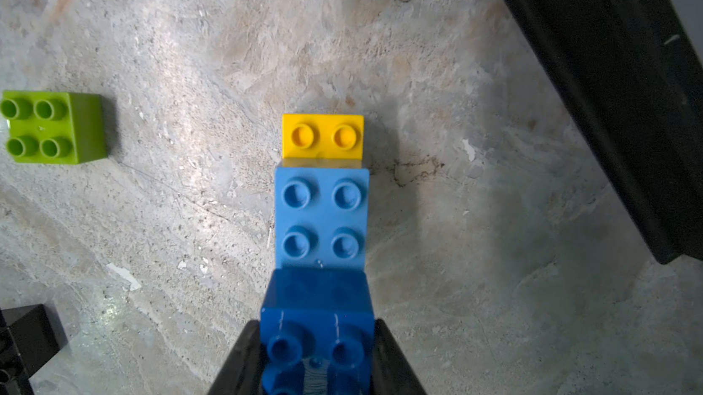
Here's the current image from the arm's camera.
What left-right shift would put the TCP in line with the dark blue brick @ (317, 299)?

right 0.1 centimeters

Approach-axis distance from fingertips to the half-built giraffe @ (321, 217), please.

around 1.5 centimeters

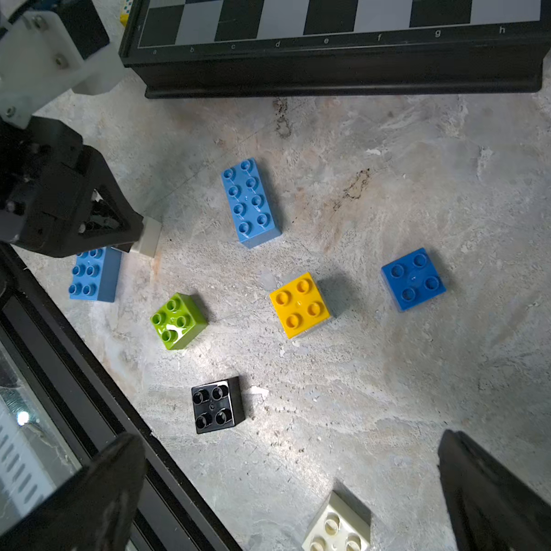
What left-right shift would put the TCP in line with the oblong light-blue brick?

left 17.0 centimeters

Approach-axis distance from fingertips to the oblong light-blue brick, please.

around 17.7 centimeters

